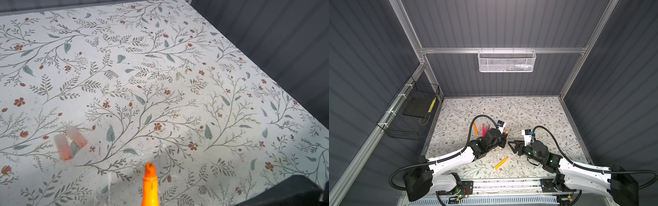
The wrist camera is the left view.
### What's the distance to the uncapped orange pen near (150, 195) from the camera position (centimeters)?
9 cm

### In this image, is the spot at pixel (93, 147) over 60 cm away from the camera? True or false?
False

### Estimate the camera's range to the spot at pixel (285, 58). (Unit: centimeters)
56 cm

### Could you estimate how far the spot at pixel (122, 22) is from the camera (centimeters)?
49 cm

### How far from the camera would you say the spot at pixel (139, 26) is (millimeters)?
505 mm

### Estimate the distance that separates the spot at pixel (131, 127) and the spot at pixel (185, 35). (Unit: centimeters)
35 cm

